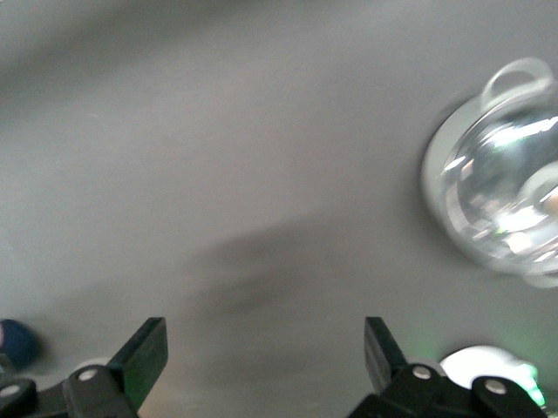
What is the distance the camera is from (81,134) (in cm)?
67.5

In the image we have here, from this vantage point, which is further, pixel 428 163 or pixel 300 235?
pixel 300 235

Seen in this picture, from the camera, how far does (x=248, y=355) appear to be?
0.77m

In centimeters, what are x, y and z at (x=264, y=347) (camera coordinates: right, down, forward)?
(-3.7, 30.8, 75.7)

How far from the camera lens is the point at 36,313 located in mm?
870

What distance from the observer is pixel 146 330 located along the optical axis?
0.14 m

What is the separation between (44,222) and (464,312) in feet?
3.01

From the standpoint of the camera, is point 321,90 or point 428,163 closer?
point 428,163

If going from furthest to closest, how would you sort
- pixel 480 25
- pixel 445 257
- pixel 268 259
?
1. pixel 268 259
2. pixel 445 257
3. pixel 480 25

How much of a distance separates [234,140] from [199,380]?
1.970 feet

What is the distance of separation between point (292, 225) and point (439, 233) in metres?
0.27

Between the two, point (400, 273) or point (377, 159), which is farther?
point (400, 273)

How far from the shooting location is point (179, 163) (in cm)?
65.4

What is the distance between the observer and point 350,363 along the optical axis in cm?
72.7

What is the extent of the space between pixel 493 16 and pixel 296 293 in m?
0.57

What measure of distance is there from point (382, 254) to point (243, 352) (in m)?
0.39

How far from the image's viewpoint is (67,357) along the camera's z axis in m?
0.90

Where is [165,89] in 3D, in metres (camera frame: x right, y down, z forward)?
(-0.212, -0.222, 0.613)

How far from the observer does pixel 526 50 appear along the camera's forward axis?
1.610 feet

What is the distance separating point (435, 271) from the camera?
624 millimetres

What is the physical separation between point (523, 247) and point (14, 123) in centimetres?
95.4

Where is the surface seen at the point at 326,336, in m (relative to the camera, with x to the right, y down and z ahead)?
(0.096, 0.269, 0.717)

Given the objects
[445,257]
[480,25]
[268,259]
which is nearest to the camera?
[480,25]
